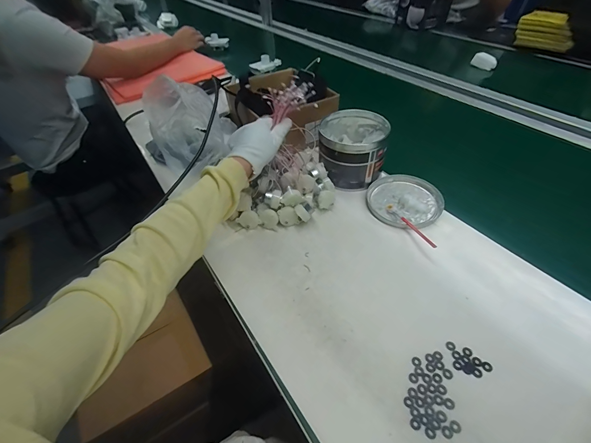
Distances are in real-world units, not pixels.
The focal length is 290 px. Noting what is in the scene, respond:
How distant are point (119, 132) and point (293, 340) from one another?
3.698 feet

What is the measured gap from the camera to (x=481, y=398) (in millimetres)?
309

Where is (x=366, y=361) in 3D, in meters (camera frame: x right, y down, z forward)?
(0.084, 0.166, 0.339)

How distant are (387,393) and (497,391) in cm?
12.0

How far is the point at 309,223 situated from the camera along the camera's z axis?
1.610 feet

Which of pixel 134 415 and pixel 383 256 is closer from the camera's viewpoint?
pixel 383 256

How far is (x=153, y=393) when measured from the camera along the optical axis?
0.532m

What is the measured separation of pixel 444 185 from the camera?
2.928 feet

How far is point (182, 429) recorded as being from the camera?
66.5 cm

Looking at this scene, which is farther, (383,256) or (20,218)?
(20,218)

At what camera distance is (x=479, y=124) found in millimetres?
793

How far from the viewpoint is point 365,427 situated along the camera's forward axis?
0.969 ft

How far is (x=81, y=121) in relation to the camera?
3.216 feet

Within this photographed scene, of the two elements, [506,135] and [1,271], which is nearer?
[506,135]

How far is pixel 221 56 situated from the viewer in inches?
47.91

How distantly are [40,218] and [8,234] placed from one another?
0.516ft

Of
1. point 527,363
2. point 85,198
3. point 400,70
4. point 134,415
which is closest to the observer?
point 527,363

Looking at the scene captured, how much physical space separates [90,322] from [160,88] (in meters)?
0.497

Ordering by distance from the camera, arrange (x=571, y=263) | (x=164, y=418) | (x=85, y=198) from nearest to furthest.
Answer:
(x=164, y=418) → (x=571, y=263) → (x=85, y=198)

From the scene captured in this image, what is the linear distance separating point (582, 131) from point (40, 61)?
1.401m

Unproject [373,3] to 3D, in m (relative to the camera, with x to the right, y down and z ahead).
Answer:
(0.392, -1.094, 1.433)

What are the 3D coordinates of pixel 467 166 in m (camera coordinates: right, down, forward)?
(0.509, -0.163, 0.846)

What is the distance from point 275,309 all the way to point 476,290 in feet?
0.905
